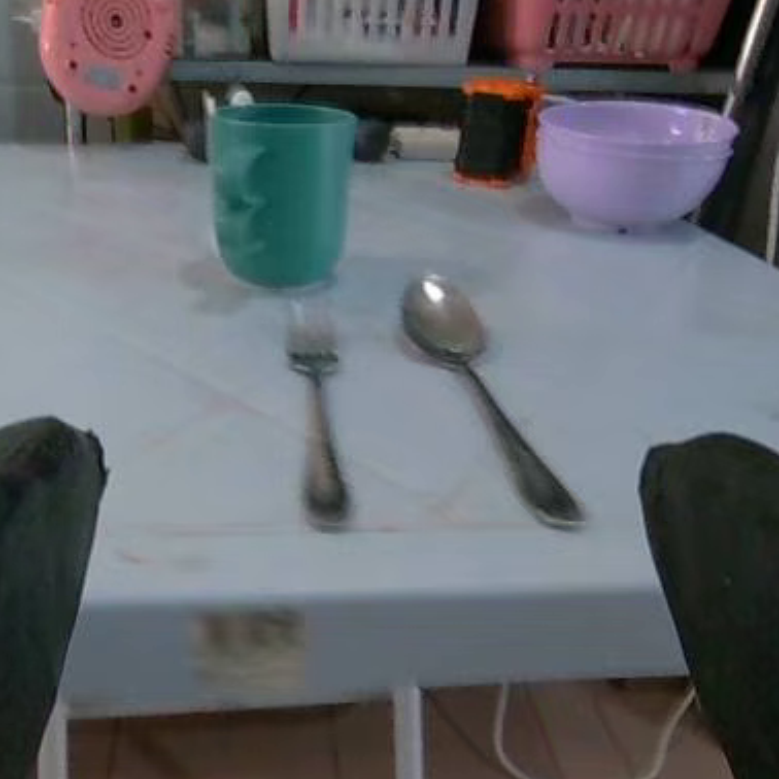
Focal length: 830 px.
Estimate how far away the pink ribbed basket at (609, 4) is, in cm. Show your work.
Physical size ≈ 23.5 cm
Edge pixels: (493, 4), (730, 4)
Apparent size = 730 - 493 = 237 px
Depth = focal length × physical size / apparent size = 830 × 23.5 / 237 = 82.3 cm
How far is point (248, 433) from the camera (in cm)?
31.4
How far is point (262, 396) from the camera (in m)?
0.343
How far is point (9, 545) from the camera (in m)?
0.073
